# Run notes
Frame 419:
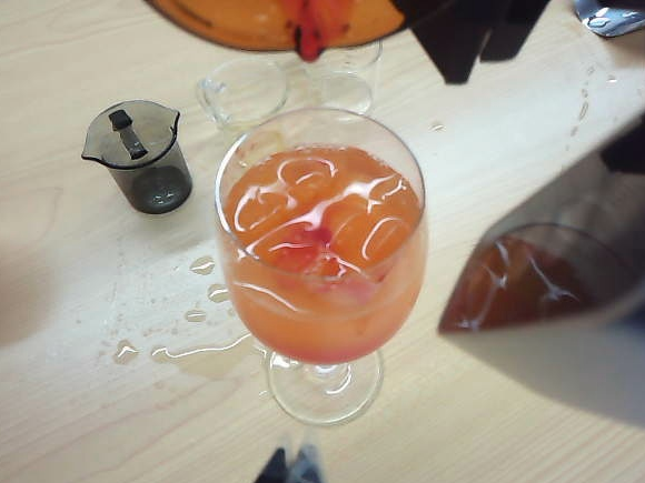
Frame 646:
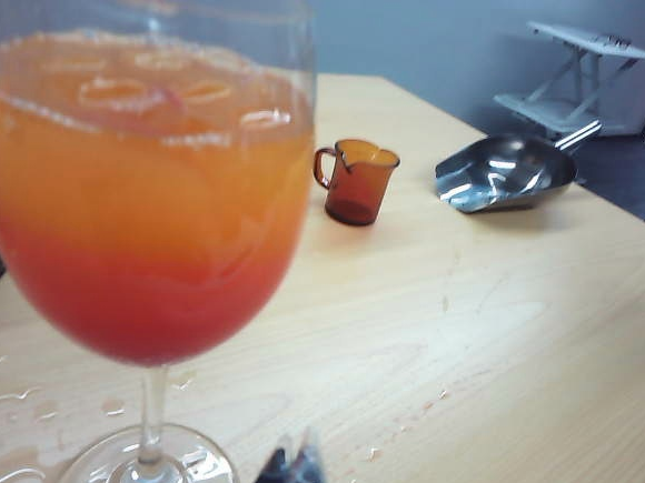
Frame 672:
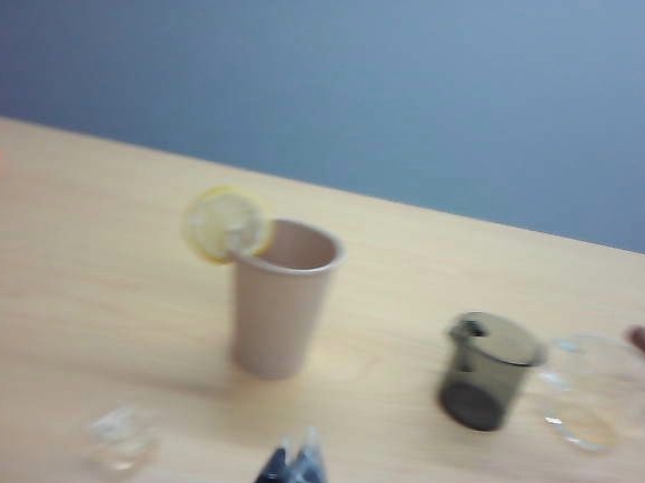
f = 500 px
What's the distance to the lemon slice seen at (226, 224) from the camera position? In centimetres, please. About 31.5 cm
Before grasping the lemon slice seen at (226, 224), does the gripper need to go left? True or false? True
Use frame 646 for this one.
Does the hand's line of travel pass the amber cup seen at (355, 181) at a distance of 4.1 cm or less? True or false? False
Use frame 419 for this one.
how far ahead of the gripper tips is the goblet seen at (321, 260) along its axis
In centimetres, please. About 8.2 cm
